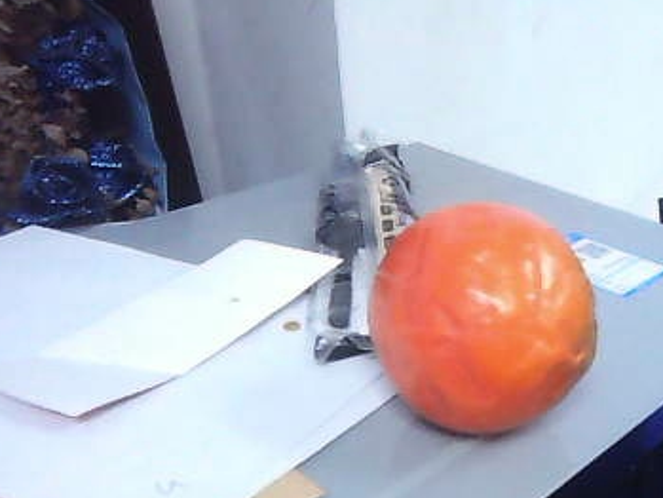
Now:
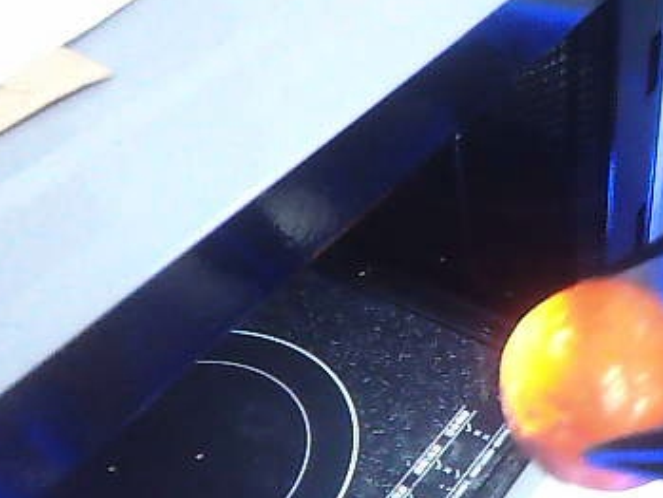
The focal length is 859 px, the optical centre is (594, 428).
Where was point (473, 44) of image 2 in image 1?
[571, 487]
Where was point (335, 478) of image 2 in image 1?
out of view
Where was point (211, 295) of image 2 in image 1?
out of view
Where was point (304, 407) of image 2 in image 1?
out of view
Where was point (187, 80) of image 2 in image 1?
out of view
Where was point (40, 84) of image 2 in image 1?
out of view
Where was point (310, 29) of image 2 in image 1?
[461, 470]
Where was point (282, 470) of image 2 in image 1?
out of view
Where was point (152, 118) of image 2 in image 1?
out of view
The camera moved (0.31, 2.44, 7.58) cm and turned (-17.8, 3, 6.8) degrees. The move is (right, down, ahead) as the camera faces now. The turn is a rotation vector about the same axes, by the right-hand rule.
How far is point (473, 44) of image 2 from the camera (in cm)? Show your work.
In image 1: (571, 487)
Lens distortion: small
Without the rotation = (571, 487) rotated by (17.8, -3, -6.8) degrees = (515, 221)
Shift in y = 221 - 44 = 177 px
Pixels from centre = 221 - 428 = -207 px
Depth = (focal length · move down - pixels from centre · move ahead) / shift = (859 · 2.44 - (-207) · 7.58) / 177 = (2095.96 - (-1569.06)) / 177 = 3665.02 / 177 = 20.7 cm
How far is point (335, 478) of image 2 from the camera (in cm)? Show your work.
In image 1: out of view, so can't triangulate
Depth by eye ≈ 38.7 cm
